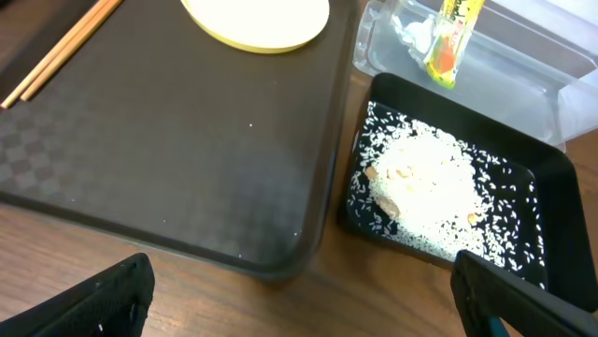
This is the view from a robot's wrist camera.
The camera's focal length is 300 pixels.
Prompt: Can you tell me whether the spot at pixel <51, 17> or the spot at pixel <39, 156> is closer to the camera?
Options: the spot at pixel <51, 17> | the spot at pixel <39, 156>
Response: the spot at pixel <39, 156>

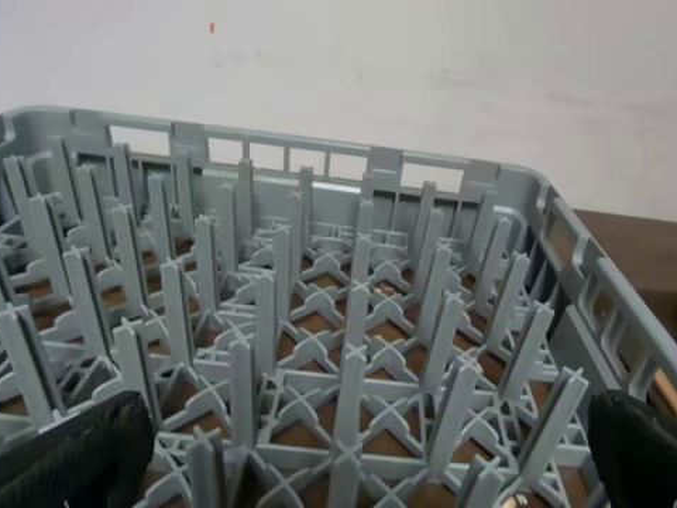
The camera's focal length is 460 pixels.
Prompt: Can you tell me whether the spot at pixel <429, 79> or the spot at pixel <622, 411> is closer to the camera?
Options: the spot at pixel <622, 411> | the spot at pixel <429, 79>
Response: the spot at pixel <622, 411>

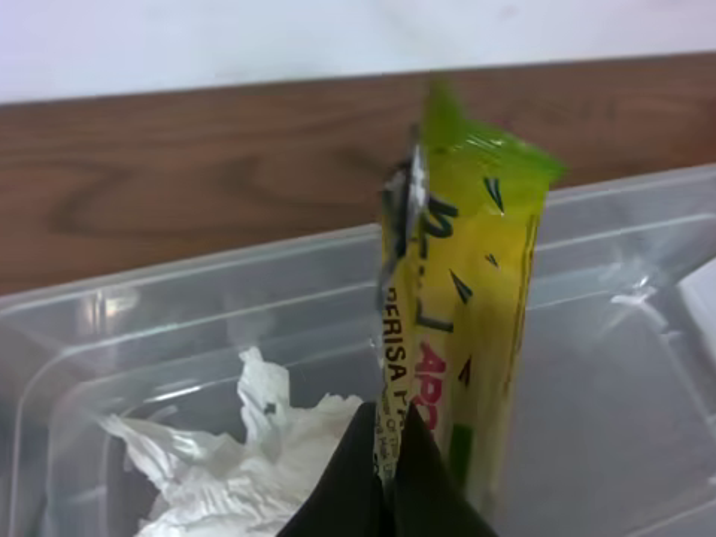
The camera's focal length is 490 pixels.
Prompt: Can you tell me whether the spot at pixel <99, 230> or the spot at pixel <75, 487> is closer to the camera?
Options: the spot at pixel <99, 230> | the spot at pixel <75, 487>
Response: the spot at pixel <75, 487>

